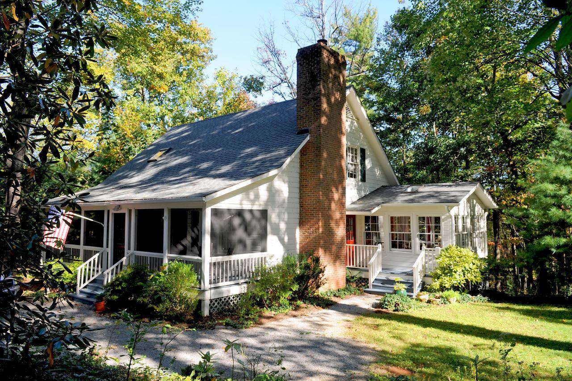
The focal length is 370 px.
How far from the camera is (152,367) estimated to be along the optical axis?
246 inches

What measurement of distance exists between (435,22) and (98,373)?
56.4 ft

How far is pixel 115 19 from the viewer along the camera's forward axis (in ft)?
54.4

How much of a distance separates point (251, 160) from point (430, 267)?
784 cm

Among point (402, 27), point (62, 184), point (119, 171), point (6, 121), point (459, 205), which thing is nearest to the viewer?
point (6, 121)

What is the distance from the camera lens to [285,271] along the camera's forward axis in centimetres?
1116

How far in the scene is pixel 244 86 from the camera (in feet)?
110

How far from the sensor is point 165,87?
2706cm

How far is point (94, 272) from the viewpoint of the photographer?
1373 cm

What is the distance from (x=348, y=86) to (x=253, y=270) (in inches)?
339

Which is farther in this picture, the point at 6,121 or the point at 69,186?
the point at 69,186

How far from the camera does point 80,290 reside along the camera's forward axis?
12.3m

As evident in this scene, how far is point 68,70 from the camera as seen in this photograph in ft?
11.0

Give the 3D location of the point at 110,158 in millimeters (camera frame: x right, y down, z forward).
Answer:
(-10488, -1884, 21828)

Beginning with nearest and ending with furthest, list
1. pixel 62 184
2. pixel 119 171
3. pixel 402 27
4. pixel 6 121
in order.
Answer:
pixel 6 121 < pixel 62 184 < pixel 119 171 < pixel 402 27

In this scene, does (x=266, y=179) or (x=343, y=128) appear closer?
(x=266, y=179)

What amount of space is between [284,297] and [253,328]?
6.65ft

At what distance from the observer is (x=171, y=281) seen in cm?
938

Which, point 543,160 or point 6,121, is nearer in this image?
point 6,121

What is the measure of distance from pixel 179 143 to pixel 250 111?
12.4ft

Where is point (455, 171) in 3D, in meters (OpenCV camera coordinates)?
(9.64, -1.06, 20.80)

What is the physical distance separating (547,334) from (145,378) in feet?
29.3

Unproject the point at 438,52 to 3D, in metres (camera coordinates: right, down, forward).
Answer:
(6.64, -5.98, 15.89)
